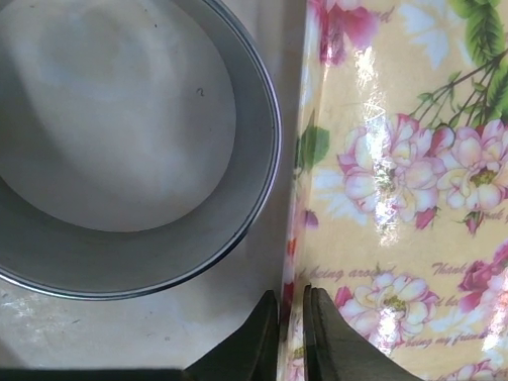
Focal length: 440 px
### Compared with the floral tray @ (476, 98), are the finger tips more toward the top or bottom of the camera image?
bottom

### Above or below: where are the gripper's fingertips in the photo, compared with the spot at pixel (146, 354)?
above

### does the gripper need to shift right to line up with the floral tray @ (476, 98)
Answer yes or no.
yes

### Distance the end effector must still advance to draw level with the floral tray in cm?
4.5 cm

